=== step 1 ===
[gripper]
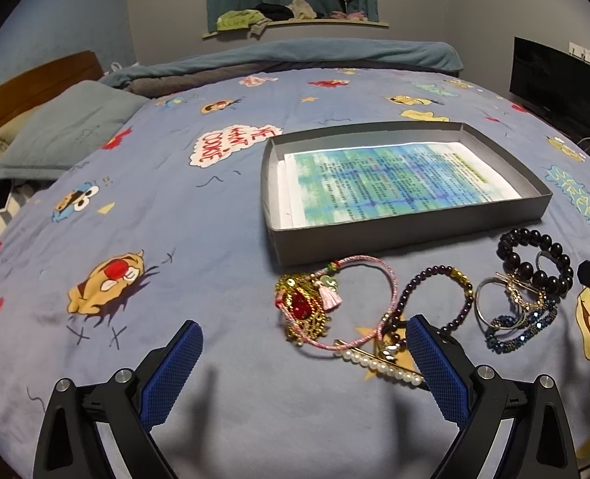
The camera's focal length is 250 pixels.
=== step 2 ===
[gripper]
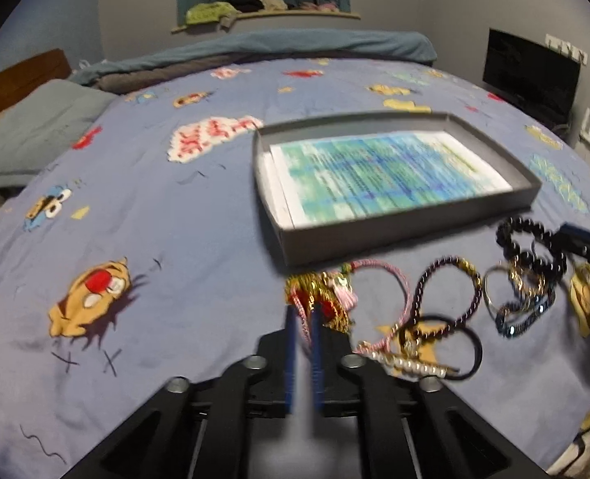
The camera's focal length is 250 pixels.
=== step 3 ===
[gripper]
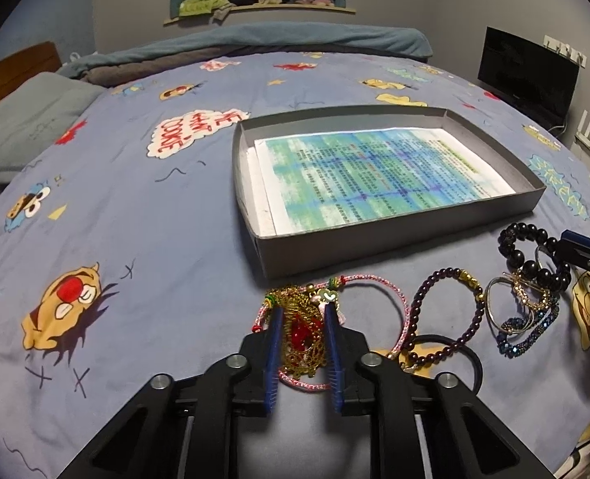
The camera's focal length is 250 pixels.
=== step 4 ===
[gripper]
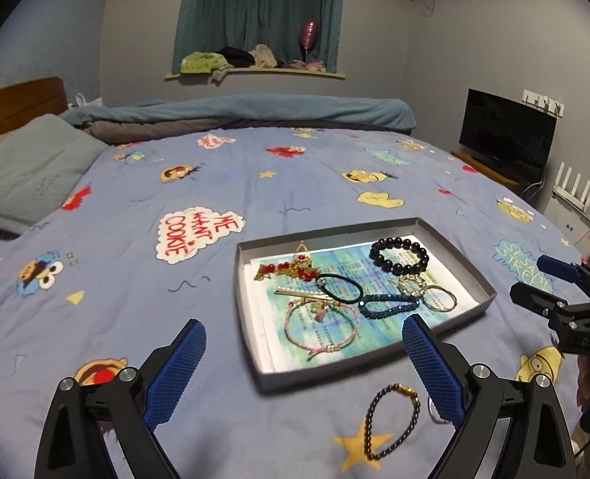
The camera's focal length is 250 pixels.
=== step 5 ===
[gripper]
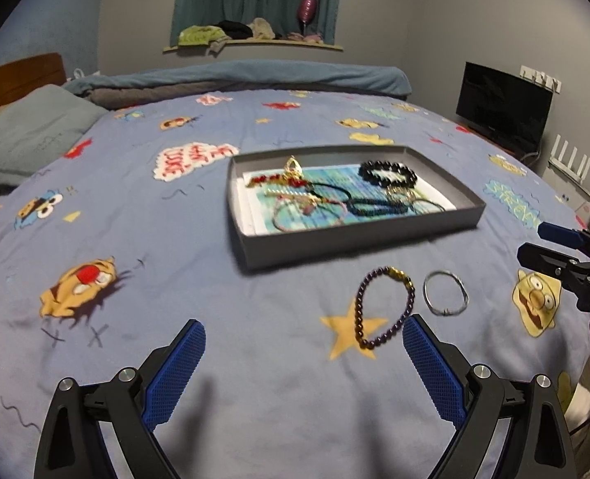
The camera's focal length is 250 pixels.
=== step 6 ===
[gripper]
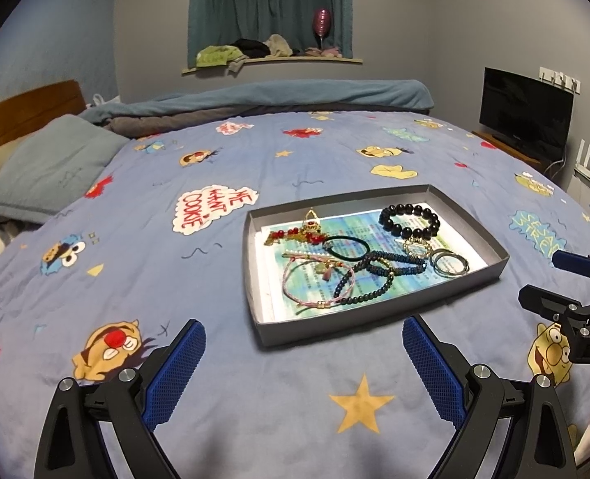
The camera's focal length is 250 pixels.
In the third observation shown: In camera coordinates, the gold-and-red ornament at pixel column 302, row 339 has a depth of 12.5cm.
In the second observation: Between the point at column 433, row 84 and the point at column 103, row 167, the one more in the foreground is the point at column 103, row 167.
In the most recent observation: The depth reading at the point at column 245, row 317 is 23.9cm.
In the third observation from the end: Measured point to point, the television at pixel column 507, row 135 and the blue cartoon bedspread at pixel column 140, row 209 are 182.1cm apart.
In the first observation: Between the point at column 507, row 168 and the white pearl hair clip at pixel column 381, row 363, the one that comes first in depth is the white pearl hair clip at pixel column 381, row 363.
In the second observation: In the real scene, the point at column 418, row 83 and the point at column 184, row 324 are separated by 81.2cm, point to point.
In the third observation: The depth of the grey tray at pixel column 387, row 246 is 15.5cm.
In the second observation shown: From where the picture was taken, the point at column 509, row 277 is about 14.6cm away.
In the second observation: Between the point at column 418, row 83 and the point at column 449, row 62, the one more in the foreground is the point at column 418, row 83.
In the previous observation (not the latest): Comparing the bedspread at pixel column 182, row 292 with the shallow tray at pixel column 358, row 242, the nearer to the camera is the bedspread.
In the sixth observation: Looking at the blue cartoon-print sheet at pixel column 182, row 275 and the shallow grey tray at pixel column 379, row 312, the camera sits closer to the shallow grey tray.
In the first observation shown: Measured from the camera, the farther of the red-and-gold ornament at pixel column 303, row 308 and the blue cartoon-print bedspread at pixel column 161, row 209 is the blue cartoon-print bedspread.
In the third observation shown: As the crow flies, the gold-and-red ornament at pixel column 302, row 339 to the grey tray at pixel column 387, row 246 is 7.9cm.
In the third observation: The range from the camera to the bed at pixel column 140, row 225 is 19.4cm.
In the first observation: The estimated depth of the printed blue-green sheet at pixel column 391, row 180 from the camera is 25.7cm.
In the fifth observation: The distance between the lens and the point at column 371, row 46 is 189.0cm.
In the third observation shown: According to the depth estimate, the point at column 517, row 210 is 17.1cm from the camera.
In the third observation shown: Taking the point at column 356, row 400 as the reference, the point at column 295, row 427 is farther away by 3.4cm.
